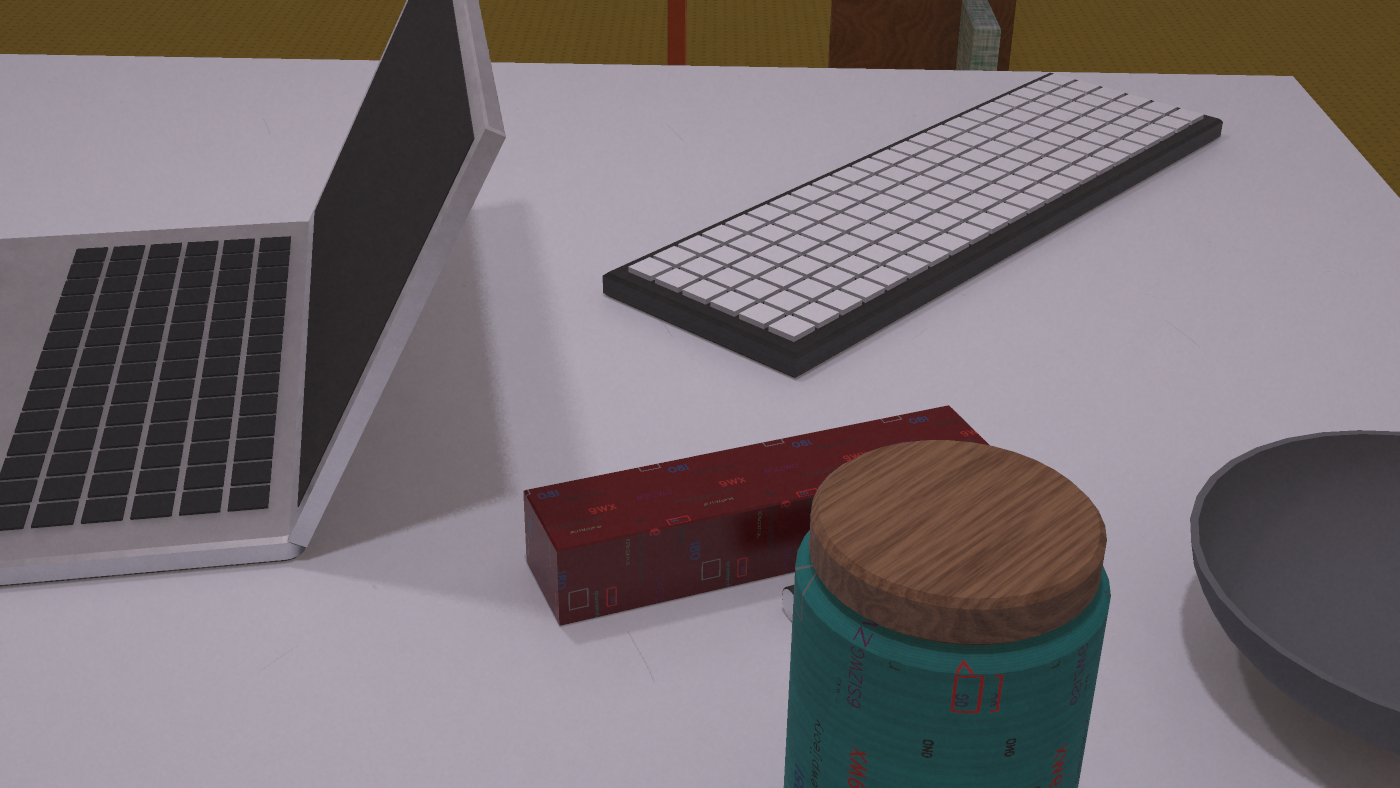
For the log: distance between the jar @ (945, 623) and the laptop @ (234, 339)?
1: 78 cm
2: 48 cm
2: 48 cm

distance from camera to the jar @ (945, 623)?
1: 42 cm
2: 29 cm
1: 42 cm

If you measured from the camera, would the point at (1031, 509) or the keyboard @ (906, 221) be closer?
1: the keyboard @ (906, 221)
2: the point at (1031, 509)
2: the point at (1031, 509)

What distance is the laptop @ (234, 339) from the camera at?
1: 18 cm
2: 37 cm
3: 8 cm
4: 80 cm
4: 80 cm

Between the box @ (696, 517) and the point at (1017, 97), how far is it?
1: 56 cm
2: 98 cm
1: 56 cm

